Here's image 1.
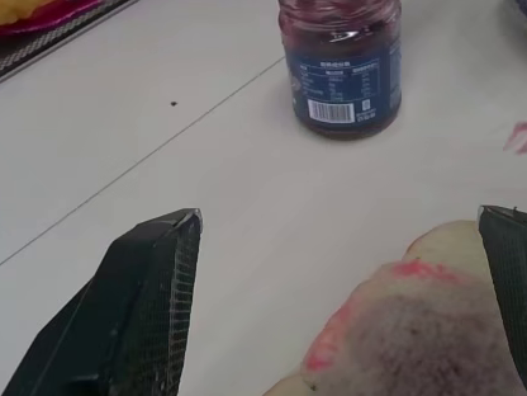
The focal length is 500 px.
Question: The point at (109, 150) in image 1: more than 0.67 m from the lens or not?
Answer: No.

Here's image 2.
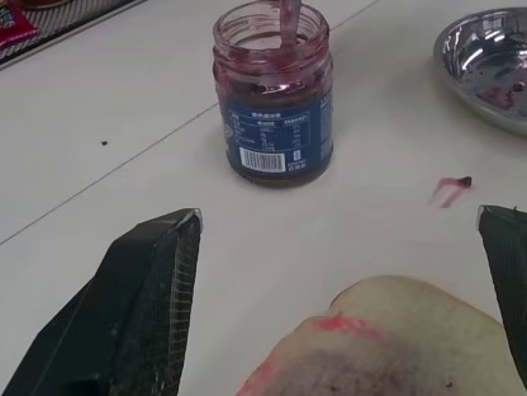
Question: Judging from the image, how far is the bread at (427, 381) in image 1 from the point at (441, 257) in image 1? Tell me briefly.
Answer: Best guess: 0.048 m.

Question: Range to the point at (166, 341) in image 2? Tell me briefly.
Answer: Estimated at 0.082 m.

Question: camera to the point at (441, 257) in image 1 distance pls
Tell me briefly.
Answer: About 0.189 m from the camera.

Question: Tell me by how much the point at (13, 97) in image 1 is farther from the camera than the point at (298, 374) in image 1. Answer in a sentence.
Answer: Depth difference is 0.177 m.

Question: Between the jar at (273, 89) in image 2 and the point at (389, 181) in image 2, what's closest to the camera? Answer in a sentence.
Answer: The jar at (273, 89) in image 2 is nearer.

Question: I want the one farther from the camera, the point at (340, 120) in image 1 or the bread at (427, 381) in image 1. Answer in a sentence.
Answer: That's the point at (340, 120) in image 1.

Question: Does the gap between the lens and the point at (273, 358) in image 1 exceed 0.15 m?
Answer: Yes.

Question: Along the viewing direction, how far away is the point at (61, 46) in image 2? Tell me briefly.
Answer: Looks like 0.396 m.

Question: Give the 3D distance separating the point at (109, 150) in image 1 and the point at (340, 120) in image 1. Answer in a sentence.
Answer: That's roughly 0.135 m.

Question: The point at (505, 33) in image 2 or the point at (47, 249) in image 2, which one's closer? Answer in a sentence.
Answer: That would be the point at (47, 249) in image 2.

